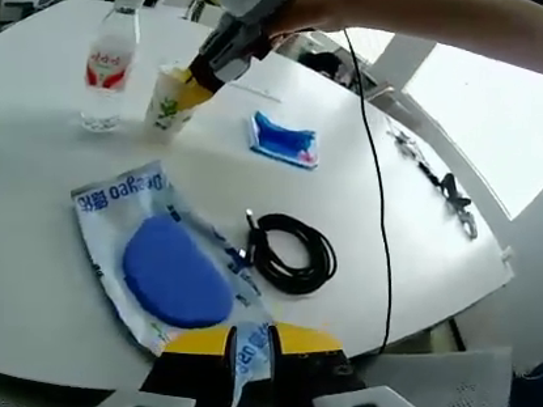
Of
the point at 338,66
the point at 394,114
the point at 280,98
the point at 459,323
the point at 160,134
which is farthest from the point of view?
the point at 338,66

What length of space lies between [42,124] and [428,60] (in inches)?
123.38

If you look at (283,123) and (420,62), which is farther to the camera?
(420,62)

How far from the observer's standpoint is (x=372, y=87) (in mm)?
2477

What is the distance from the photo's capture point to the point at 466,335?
164.5 cm

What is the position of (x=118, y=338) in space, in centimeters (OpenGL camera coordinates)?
(-10.9, -9.8, -16.1)

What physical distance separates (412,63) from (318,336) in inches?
125.67

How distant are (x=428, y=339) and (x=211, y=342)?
2043 mm

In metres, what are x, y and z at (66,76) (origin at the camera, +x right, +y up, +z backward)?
(-0.323, 0.209, -0.320)

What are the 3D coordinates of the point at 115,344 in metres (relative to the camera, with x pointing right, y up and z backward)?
(-0.109, -0.102, -0.157)

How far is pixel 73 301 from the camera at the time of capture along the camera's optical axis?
158 mm

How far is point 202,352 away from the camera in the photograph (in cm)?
8.1

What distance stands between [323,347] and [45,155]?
0.308 meters

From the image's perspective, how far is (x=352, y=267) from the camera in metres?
0.359

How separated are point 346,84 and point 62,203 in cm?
298.9

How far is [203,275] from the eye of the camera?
0.739 ft

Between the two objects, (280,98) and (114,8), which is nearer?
(114,8)

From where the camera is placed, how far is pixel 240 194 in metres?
0.340

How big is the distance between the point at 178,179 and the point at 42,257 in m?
0.174

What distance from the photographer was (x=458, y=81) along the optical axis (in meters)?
2.036

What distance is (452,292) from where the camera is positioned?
0.485 metres

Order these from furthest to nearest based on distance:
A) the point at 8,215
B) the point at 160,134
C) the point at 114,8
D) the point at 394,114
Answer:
the point at 394,114, the point at 160,134, the point at 114,8, the point at 8,215

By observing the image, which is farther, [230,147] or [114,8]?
[230,147]
